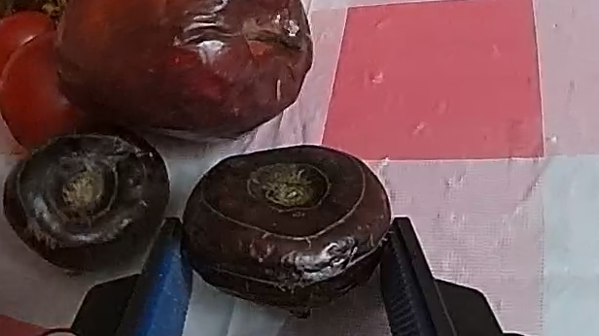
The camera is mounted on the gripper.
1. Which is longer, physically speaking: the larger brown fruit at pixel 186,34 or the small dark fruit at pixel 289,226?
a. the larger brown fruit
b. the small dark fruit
a
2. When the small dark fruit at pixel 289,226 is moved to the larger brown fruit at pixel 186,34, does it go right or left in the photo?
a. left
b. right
a
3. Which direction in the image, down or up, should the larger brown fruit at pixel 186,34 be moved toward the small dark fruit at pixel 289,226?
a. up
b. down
b
